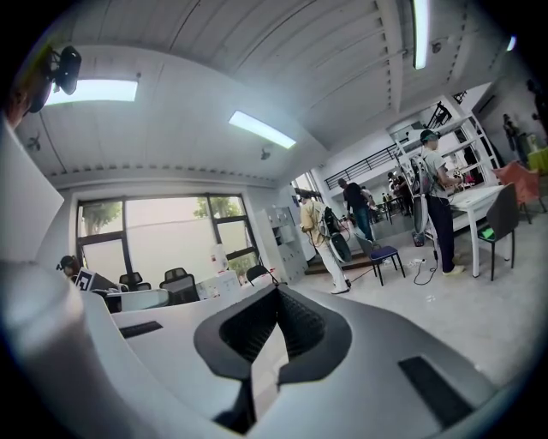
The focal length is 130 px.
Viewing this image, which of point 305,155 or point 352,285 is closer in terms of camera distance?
point 352,285

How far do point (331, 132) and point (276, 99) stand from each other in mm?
1564

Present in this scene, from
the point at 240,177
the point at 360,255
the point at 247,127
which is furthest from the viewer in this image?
the point at 240,177

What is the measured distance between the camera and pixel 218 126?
1.522m

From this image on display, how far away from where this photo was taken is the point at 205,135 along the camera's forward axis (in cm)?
157.4

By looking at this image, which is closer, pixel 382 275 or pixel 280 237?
pixel 382 275

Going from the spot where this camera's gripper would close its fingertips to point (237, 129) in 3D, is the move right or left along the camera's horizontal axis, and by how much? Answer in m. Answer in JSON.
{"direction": "left", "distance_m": 0.618}

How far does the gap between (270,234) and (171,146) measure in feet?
7.907

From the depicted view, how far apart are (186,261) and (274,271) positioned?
71.57 inches

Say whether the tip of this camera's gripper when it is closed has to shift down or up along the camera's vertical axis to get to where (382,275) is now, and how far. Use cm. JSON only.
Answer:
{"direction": "down", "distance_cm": 79.9}

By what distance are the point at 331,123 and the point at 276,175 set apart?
1966 mm

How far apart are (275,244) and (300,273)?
95.6cm

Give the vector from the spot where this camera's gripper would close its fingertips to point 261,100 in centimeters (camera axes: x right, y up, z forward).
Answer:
(-21.2, 158.6, 120.8)

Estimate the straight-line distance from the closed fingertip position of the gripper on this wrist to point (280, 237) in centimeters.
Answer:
282.5

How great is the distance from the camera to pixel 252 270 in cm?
200.7

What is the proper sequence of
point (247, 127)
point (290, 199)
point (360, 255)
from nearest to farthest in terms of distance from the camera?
point (247, 127) → point (360, 255) → point (290, 199)

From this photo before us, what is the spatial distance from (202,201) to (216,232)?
2.422ft

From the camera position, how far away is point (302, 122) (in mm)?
1961

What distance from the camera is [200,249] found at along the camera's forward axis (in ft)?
7.421

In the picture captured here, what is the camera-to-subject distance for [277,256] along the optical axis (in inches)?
107.33

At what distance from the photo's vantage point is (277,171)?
342.1cm

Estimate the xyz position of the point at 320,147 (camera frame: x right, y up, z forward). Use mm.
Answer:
(997, 1712, 2773)

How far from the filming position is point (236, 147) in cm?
207.9

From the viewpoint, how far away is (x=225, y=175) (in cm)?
269.0

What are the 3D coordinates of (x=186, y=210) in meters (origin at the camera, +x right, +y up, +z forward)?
(-1.829, 0.188, 2.250)

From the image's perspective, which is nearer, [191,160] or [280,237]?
[191,160]

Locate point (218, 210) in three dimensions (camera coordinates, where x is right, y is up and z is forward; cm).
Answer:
(-135.9, 21.5, 278.5)
